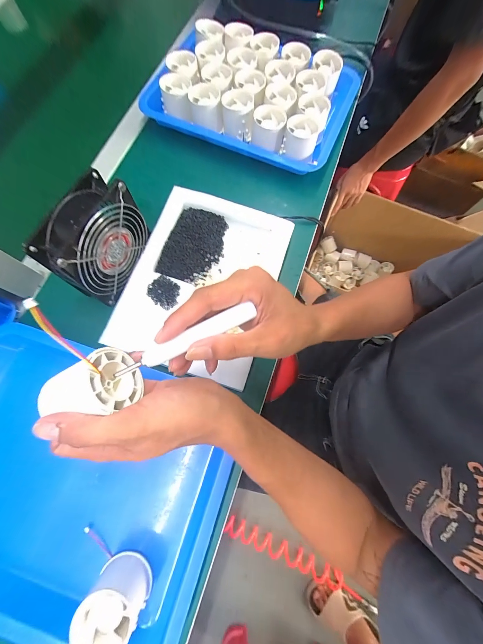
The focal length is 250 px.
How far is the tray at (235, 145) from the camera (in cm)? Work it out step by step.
Edges: (139, 100), (355, 100)
Physical size ≈ 38.1 cm
Size in pixels = 355 − 139 = 216 px
Depth = focal length × physical size / size in pixels = 250 × 38.1 / 216 = 44.1 cm
